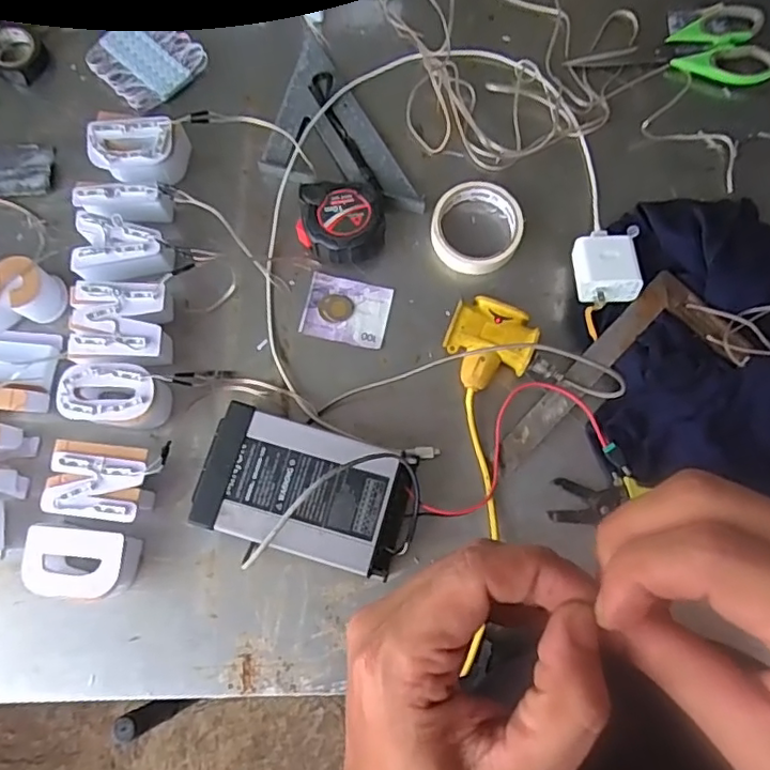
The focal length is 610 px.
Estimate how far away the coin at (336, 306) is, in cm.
61.5
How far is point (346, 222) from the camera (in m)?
0.60
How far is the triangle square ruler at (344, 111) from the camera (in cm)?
64.9
